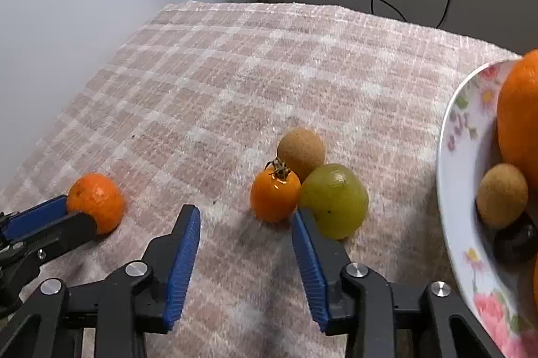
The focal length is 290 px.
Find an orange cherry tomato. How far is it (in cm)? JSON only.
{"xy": [275, 195], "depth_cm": 12.9}
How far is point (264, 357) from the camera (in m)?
0.104
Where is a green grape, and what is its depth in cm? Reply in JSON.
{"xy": [332, 199], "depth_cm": 11.7}
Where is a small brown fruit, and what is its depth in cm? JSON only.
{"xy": [301, 152], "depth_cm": 14.3}
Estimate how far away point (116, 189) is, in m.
0.173
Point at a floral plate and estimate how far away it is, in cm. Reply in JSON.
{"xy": [472, 262], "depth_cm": 7.8}
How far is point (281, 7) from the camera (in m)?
0.270
